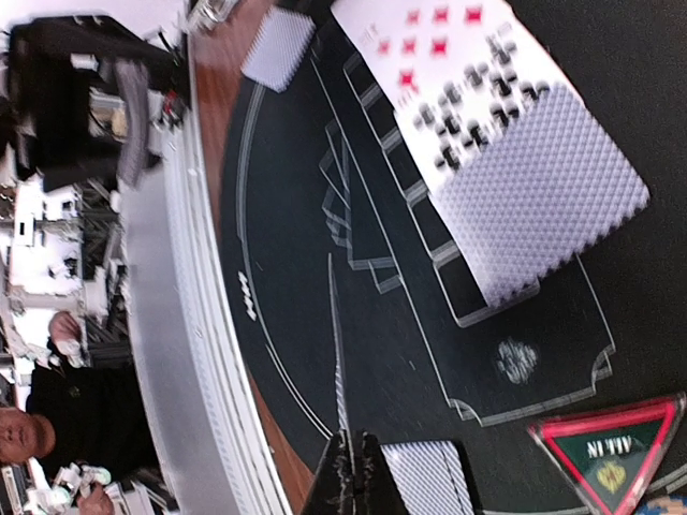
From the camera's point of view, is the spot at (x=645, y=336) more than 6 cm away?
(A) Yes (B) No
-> A
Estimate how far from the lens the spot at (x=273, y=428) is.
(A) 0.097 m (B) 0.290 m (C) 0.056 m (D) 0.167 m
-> B
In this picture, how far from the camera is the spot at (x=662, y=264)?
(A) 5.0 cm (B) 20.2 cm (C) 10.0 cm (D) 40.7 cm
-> C
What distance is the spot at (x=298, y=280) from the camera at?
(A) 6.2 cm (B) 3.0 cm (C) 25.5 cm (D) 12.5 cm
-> C
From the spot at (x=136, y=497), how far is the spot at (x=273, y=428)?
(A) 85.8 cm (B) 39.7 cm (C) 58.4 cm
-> A
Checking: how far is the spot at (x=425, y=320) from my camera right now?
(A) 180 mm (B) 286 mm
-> A
